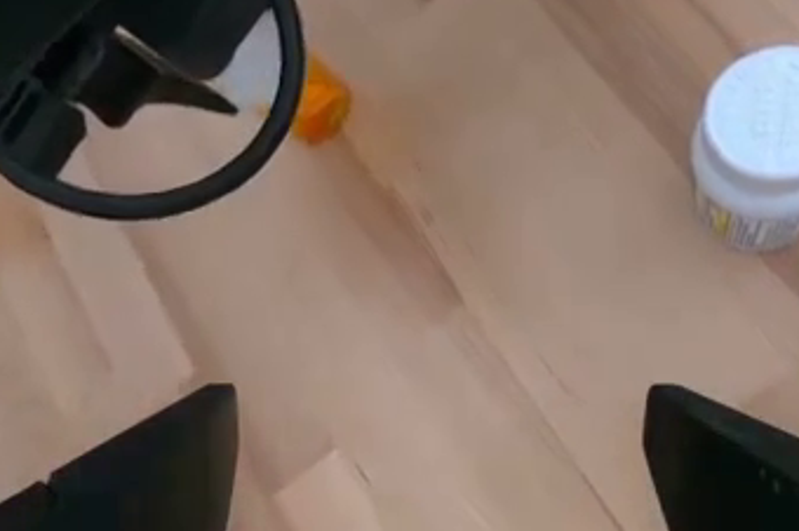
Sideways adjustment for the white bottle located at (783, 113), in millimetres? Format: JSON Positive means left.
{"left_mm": -113}
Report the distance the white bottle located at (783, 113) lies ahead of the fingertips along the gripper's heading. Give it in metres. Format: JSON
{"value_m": 0.140}
